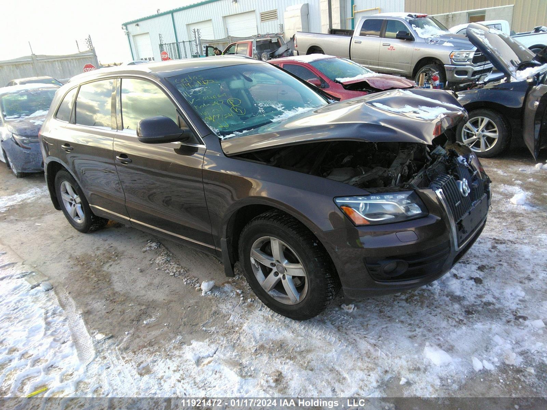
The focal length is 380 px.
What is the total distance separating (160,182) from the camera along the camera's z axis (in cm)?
313

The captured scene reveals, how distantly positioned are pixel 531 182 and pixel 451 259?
334 cm

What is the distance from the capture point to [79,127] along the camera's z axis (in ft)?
13.0

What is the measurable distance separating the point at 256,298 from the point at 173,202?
103cm

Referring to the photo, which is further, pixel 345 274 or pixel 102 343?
pixel 102 343

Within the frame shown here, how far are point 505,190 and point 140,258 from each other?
4.36 metres

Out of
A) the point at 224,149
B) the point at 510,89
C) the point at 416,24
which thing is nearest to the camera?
the point at 224,149

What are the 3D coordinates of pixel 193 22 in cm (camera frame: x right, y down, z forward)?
(-712, -1627, 3406)

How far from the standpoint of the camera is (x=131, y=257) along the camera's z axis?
3969 millimetres

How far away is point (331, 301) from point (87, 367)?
5.45ft

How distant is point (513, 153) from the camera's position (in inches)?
239

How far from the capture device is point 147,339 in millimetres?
2740

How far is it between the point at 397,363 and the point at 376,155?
148 cm

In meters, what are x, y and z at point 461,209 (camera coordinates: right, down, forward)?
(1.24, 0.03, 2.51)

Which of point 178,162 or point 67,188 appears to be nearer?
point 178,162

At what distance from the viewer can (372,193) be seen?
2242 mm

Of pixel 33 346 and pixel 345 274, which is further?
pixel 33 346

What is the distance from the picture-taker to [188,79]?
10.5 ft

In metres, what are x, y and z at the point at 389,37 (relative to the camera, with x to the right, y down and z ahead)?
(3.30, -4.78, 10.87)

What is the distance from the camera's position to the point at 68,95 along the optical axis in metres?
4.24

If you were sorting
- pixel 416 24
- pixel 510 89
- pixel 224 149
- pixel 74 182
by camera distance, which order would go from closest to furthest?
pixel 224 149 < pixel 74 182 < pixel 510 89 < pixel 416 24

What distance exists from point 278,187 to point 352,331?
3.67 feet

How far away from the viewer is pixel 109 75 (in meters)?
3.63
